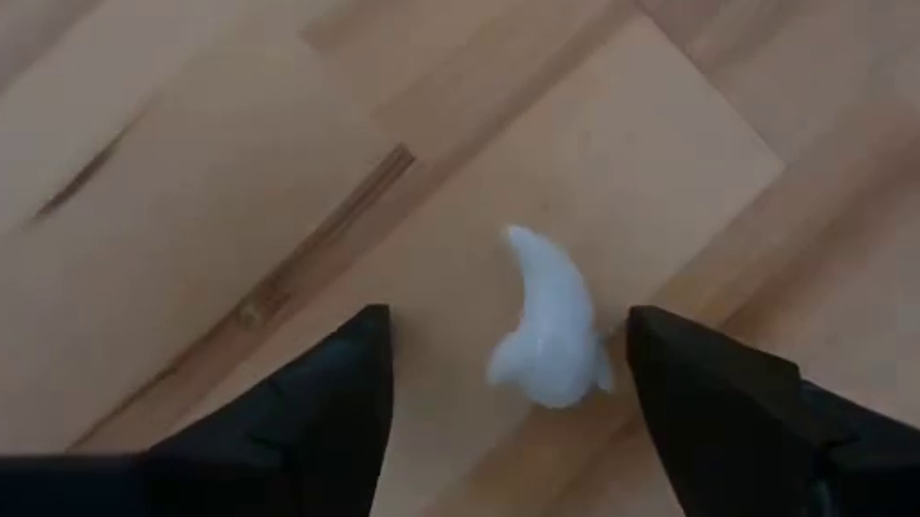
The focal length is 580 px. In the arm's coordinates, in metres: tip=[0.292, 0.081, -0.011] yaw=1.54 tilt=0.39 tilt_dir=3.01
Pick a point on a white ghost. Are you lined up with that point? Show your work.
White ghost: at (547, 358)
Where the gripper would land: (524, 330)
Offset right in the image: about 0.004 m
Offset up in the image: about -0.005 m
Image right, in the arm's axes = (cos(yaw), sin(yaw)) = (cos(1.54), sin(1.54)) = (0.031, 1.000)
Image up, in the arm's axes = (-sin(yaw), cos(yaw)) = (-1.000, 0.031)
Move = offset right * image right + offset up * image up = 0.004 * (0.031, 1.000) + (-0.005) * (-1.000, 0.031) = (0.005, 0.004) m
Goal = tip + move = (0.292, 0.081) + (0.005, 0.004) = (0.297, 0.085) m
Distance to move = sqrt(0.005^2 + 0.004^2) = 0.006 m
Lined up (within 0.02 m)? 0.006 < 0.02, so yes
